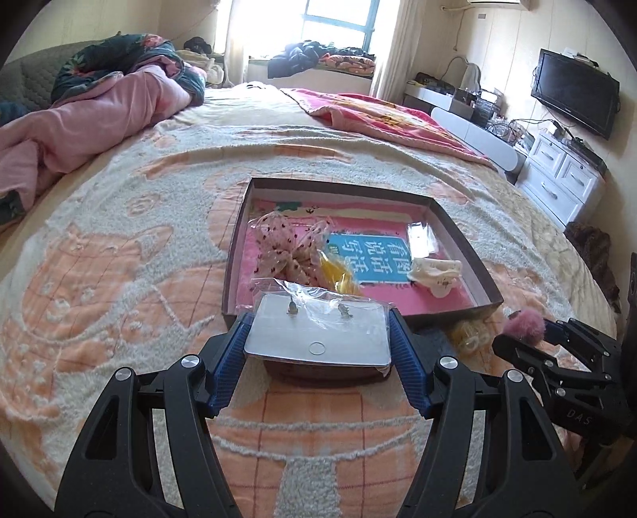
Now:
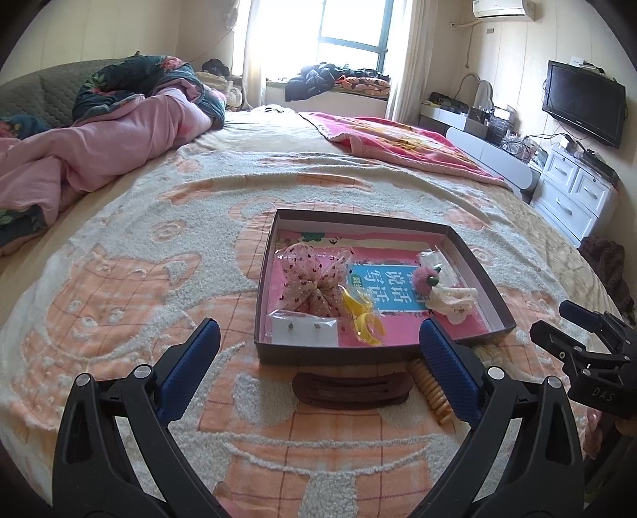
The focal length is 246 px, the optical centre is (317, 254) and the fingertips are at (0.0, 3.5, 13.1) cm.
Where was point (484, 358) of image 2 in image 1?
[470, 333]
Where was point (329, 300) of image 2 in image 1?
[306, 270]
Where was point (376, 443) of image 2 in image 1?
[356, 424]
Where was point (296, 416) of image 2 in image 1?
[268, 395]
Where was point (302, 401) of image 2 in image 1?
[275, 379]
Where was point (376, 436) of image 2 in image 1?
[356, 417]
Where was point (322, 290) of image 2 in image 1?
[299, 261]
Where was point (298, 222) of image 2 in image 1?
[273, 191]
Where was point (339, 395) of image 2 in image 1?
[315, 372]
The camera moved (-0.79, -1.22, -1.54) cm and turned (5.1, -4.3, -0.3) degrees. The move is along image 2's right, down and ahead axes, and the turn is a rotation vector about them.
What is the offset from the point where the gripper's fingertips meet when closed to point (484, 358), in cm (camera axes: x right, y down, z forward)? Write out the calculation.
Match in image 1: (470, 333)
Lens distortion: too large to triangulate
Depth by eye: about 19.9 cm
Right of the camera: about 17.6 cm
Down from the camera: about 11.0 cm
Offset = (right, down, depth) - fingertips = (17.6, 11.0, 19.9) - (0.0, 3.5, 13.1) = (17.6, 7.5, 6.8) cm
If I closed now, would that point be between the fingertips? no
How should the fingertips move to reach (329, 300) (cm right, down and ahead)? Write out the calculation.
Match in image 1: (306, 270)
Lens distortion: small
Corrected for the turn = (306, 270) rotated by (-5.1, 4.3, 0.3) degrees = (324, 292)
Shift in y = 292 - 300 = -8 px, too small to triangulate
Depth by eye: about 25.8 cm
Right of the camera = (x - centre x) * depth / focal length = (329 - 317) * 25.8 / 246 = 1.3 cm
Down from the camera = (y - centre y) * depth / focal length = (300 - 254) * 25.8 / 246 = 4.8 cm
Offset = (right, down, depth) - fingertips = (1.3, 4.8, 25.8) - (0.0, 3.5, 13.1) = (1.3, 1.3, 12.7) cm
If I closed now, would that point be between the fingertips? no
